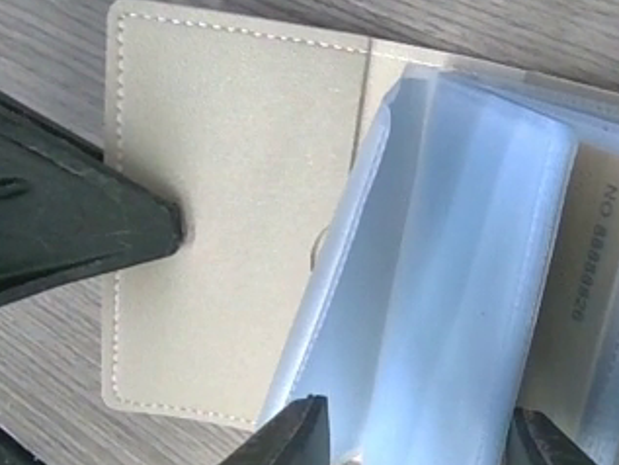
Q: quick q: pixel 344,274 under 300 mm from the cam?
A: yes
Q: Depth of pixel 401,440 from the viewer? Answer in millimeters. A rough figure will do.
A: 175 mm
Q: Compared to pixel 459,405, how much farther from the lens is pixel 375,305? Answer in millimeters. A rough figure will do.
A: 29 mm
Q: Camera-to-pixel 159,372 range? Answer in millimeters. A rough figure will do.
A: 230 mm
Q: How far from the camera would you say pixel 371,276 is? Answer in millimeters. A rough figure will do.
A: 182 mm
